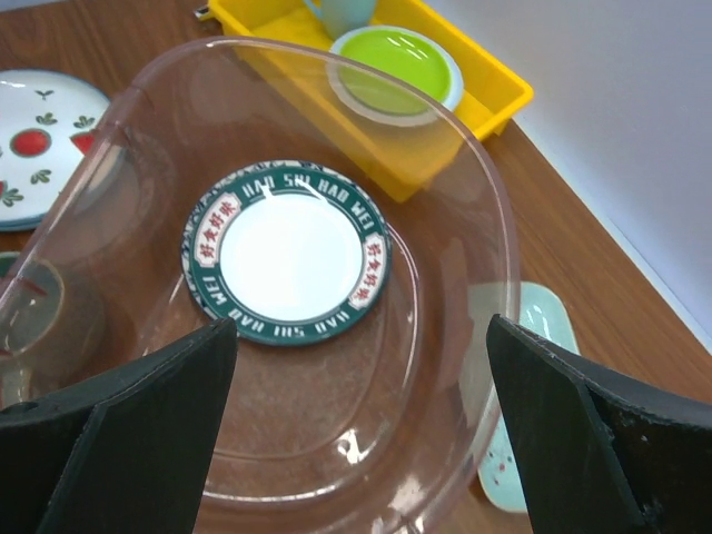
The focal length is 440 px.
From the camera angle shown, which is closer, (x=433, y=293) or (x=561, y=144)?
(x=433, y=293)

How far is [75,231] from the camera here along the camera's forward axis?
1.037 ft

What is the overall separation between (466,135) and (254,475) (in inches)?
13.82

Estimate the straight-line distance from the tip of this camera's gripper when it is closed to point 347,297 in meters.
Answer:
0.297

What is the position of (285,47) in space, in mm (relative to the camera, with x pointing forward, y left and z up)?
(389, 71, 203)

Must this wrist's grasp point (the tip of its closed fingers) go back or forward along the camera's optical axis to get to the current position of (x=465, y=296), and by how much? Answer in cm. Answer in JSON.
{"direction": "forward", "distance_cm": 23.6}

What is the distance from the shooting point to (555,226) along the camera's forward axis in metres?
0.549

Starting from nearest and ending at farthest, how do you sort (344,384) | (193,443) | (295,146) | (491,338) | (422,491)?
(193,443), (491,338), (422,491), (344,384), (295,146)

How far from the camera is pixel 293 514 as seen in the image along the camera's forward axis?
0.375 metres

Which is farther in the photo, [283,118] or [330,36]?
[330,36]

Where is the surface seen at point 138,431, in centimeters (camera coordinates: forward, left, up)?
(8.5, 4.5, -3.1)

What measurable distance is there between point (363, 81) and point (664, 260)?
43.0cm

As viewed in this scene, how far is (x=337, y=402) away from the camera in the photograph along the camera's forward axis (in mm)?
420

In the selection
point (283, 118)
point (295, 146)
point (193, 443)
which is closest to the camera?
point (193, 443)

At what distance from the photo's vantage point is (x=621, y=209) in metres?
0.560

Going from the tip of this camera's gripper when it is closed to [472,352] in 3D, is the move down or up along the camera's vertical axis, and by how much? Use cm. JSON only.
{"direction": "down", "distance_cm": 4.3}

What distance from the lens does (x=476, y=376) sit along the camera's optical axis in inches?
12.42

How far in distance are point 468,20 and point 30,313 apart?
666 mm

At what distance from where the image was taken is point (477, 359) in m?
0.327

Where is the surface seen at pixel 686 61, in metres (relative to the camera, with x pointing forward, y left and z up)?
(0.436, -0.325, 0.214)

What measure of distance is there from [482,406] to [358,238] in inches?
9.56

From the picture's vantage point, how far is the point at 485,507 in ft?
1.313

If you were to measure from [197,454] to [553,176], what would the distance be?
1.914ft

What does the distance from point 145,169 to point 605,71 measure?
515 mm

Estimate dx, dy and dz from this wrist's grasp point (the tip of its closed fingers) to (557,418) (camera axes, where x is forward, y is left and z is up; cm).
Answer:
(-5.4, -4.4, -1.4)

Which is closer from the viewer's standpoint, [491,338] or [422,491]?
[491,338]

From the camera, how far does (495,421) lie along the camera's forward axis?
0.909 feet
